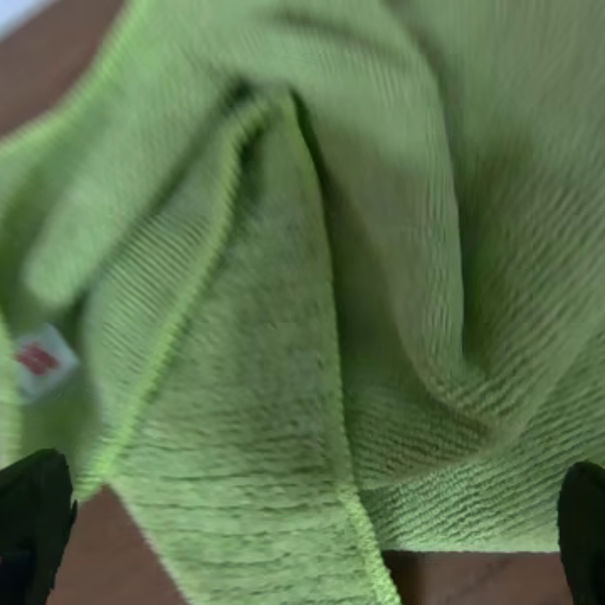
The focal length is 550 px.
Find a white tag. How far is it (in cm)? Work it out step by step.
Position in the image: (46, 358)
Opposite edges: (25, 335), (56, 386)
Size in the image = sqrt((56 - 25)**2 + (386 - 335)**2) = 60 px
Physical size ~ 1.7 cm
Depth = focal length * physical size / size in the image = 550 * 1.7 / 60 = 15.6 cm
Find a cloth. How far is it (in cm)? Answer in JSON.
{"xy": [424, 242], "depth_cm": 12.7}
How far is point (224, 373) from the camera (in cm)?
14.9
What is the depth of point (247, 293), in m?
0.149
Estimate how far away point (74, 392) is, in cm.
16.0
